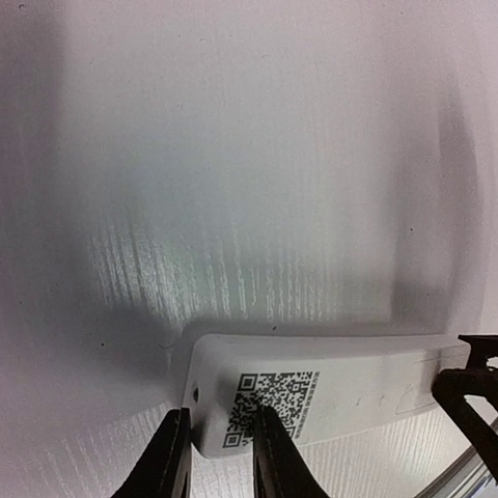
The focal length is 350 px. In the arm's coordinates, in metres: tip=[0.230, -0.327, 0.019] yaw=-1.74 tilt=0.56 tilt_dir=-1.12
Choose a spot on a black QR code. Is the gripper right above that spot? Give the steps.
Black QR code: at (286, 391)
Where the gripper would land: (219, 425)
Error right in the picture ≈ 0.020 m
Error up in the picture ≈ 0.007 m
Picture right, in the arm's axes = (cos(yaw), sin(yaw)) = (cos(-1.74), sin(-1.74)) = (-0.168, -0.986)
Picture up, in the arm's axes = (-sin(yaw), cos(yaw)) = (0.986, -0.168)
Move = error right × picture right + error up × picture up = 0.020 × (-0.168, -0.986) + 0.007 × (0.986, -0.168) = (0.004, -0.021) m
New position = tip + move = (0.230, -0.327) + (0.004, -0.021) = (0.234, -0.348) m
Distance to move = √(0.004² + (-0.021)²) = 0.021 m
Lined up (within 0.02 m)? 0.021 ≥ 0.02, so no
